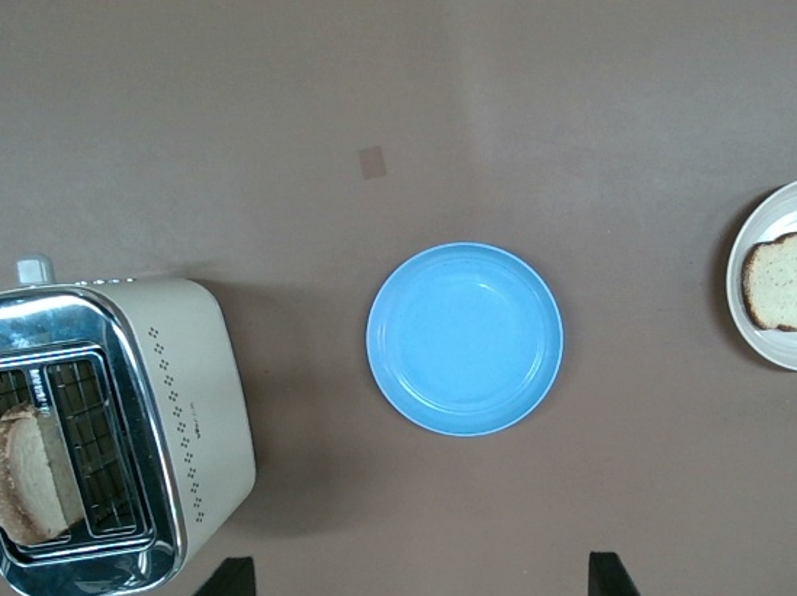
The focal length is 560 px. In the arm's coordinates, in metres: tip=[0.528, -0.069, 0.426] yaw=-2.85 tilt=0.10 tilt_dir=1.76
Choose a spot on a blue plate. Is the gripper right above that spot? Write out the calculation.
Blue plate: pixel (465, 332)
Spot straight below the gripper: (456, 338)
Gap right in the picture ≈ 0.010 m
Gap up in the picture ≈ 0.005 m
Picture right, in the arm's axes = (cos(yaw), sin(yaw)) = (cos(-2.85), sin(-2.85)) = (-0.958, -0.287)
Picture up, in the arm's axes = (-sin(yaw), cos(yaw)) = (0.287, -0.958)
Move = gap right · picture right + gap up · picture up = 0.010 · (-0.958, -0.287) + 0.005 · (0.287, -0.958) = (-0.008, -0.008) m
New position = tip + move = (0.528, -0.069) + (-0.008, -0.008) = (0.520, -0.077) m
Distance to move = √((-0.008)² + (-0.008)²) = 0.011 m
Lined up (within 0.02 m)? 0.011 < 0.02, so yes
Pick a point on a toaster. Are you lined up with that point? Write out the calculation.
Toaster: pixel (119, 358)
Spot straight below the gripper: (456, 338)
Gap right in the picture ≈ -0.245 m
Gap up in the picture ≈ 0.016 m, after correcting for the viewing angle (in raw pixels, the point is below the landing spot)
Picture right, in the arm's axes = (cos(yaw), sin(yaw)) = (cos(-2.85), sin(-2.85)) = (-0.958, -0.287)
Picture up, in the arm's axes = (-sin(yaw), cos(yaw)) = (0.287, -0.958)
Move = gap right · picture right + gap up · picture up = -0.245 · (-0.958, -0.287) + 0.016 · (0.287, -0.958) = (0.239, 0.055) m
New position = tip + move = (0.528, -0.069) + (0.239, 0.055) = (0.767, -0.014) m
Distance to move = √(0.239² + 0.055²) = 0.245 m
Lined up (within 0.02 m)? 0.245 ≥ 0.02, so no
